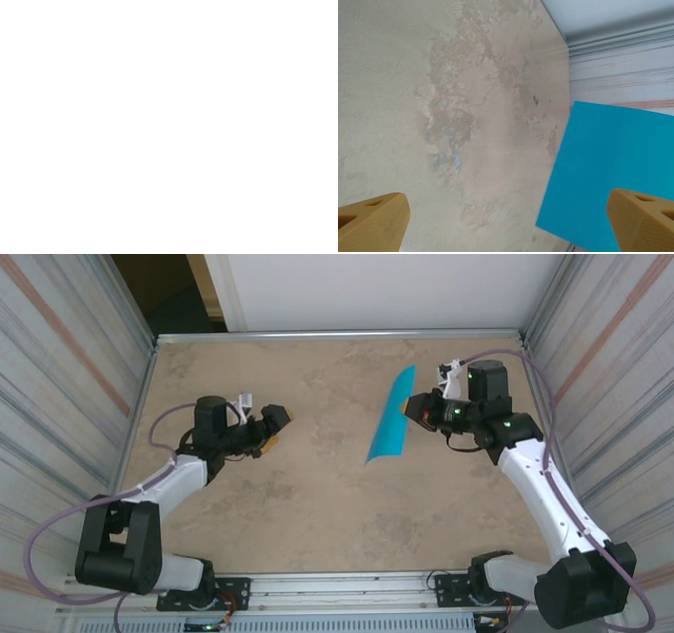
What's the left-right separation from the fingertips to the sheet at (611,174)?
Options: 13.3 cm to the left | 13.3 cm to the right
13.3 cm to the right
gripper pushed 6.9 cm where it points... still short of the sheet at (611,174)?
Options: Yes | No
Yes
